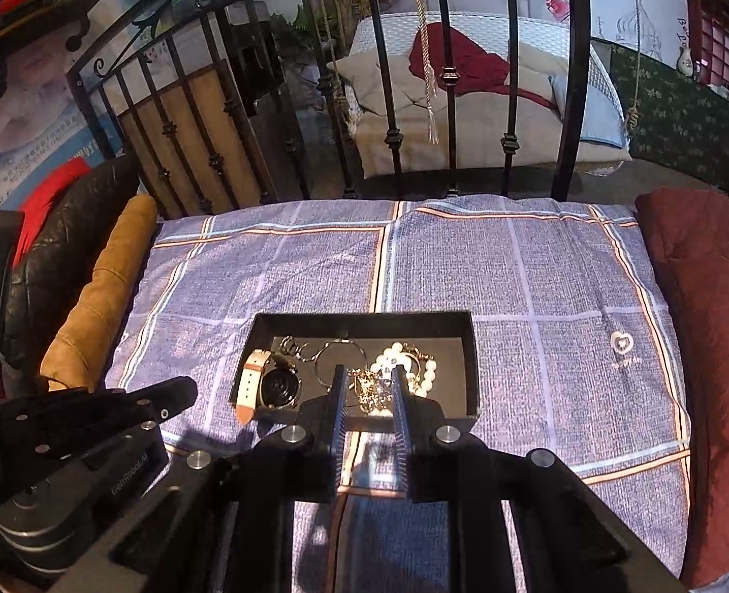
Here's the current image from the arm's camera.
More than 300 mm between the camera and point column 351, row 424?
no
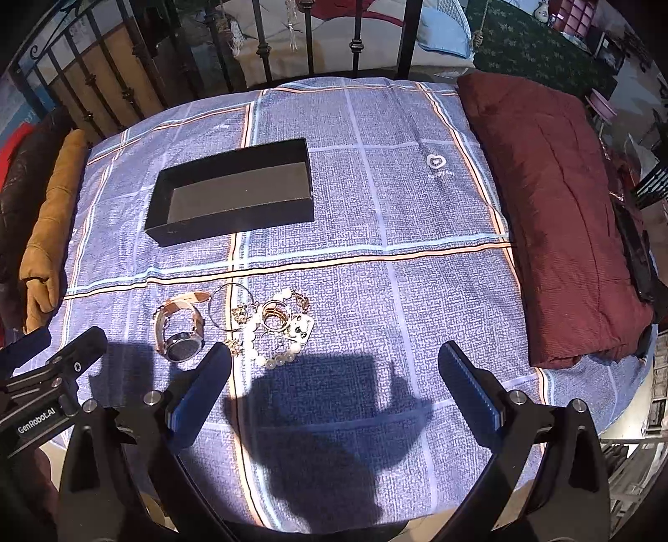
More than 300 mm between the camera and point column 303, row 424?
no
